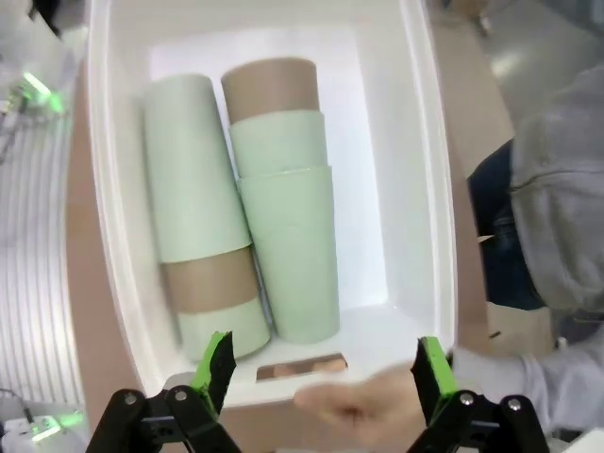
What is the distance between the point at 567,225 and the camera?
37.1 cm

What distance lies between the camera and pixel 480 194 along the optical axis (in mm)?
611

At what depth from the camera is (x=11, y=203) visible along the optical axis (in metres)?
0.520

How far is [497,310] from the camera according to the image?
4.631 feet

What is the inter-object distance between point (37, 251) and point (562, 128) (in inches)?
36.07

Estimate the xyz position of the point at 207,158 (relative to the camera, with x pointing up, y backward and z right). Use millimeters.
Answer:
(63, -258, -76)

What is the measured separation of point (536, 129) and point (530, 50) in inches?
90.85

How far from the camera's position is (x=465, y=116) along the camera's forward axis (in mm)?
1586

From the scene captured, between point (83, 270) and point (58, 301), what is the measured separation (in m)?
0.205

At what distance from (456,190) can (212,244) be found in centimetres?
37.9

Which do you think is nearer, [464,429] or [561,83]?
[464,429]

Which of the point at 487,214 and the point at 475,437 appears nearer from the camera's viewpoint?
the point at 475,437

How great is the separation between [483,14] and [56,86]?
8.514 ft

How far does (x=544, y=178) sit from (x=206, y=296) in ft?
1.556

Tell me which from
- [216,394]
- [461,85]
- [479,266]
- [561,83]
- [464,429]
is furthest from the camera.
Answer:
[561,83]

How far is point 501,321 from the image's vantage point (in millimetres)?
1405

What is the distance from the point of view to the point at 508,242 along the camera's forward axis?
1.714 ft

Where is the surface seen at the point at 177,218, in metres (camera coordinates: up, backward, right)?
(0.014, -0.255, -0.098)

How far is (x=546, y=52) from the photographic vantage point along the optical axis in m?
1.884

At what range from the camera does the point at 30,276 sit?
1.657 feet

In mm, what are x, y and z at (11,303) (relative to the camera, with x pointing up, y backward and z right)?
(-134, -489, -583)

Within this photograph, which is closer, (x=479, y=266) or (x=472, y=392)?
(x=472, y=392)

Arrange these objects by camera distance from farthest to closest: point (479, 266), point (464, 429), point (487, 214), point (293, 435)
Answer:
1. point (487, 214)
2. point (479, 266)
3. point (293, 435)
4. point (464, 429)
